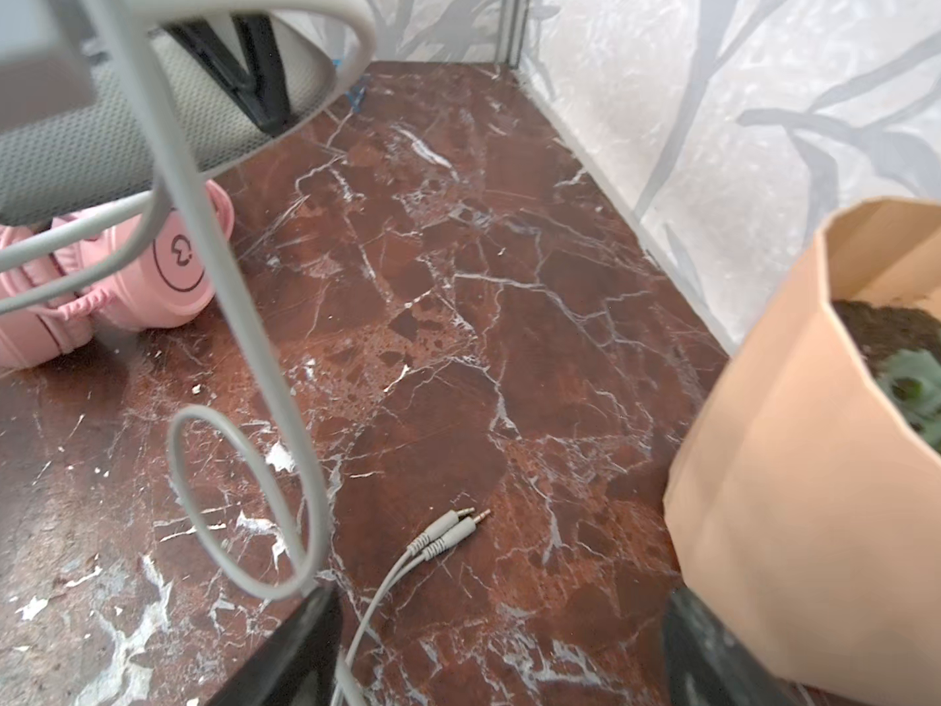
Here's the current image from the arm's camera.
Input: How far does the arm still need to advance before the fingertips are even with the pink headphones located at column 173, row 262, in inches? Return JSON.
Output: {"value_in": 9.0}
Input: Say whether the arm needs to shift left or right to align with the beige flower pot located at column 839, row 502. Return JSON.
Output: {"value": "right"}
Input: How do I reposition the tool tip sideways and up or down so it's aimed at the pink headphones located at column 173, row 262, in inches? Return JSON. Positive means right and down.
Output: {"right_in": -8.2, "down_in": -0.2}
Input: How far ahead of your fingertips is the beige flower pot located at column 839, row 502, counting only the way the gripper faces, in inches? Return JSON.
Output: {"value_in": 2.0}
